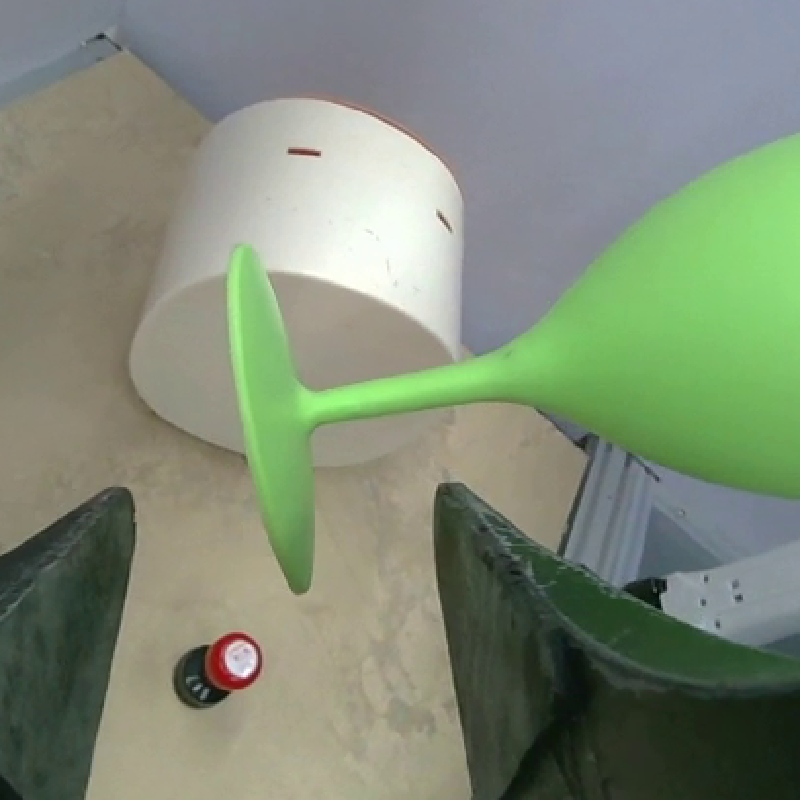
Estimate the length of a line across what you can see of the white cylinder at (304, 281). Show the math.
True size: about 20.8 cm
Endpoints: (164, 239), (458, 328)
Apparent size = sqrt((458 - 164)^2 + (328 - 239)^2) = 307 px
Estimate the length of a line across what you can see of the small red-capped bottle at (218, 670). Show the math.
True size: about 3.3 cm
Endpoints: (206, 646), (230, 694)
Apparent size = sqrt((230 - 206)^2 + (694 - 646)^2) = 54 px
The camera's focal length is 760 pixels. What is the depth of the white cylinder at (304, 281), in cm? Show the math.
Depth = focal length * true size / apparent size = 760 * 20.8 / 307 = 51.5 cm
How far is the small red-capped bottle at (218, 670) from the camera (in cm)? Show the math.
Depth = focal length * true size / apparent size = 760 * 3.3 / 54 = 46.4 cm
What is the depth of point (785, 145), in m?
0.148
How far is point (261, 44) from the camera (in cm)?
81.0
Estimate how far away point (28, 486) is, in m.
0.555
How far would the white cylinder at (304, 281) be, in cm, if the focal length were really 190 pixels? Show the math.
Depth = focal length * true size / apparent size = 190 * 20.8 / 307 = 12.9 cm
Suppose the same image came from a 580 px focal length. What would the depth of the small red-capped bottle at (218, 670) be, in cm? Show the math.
Depth = focal length * true size / apparent size = 580 * 3.3 / 54 = 35.4 cm
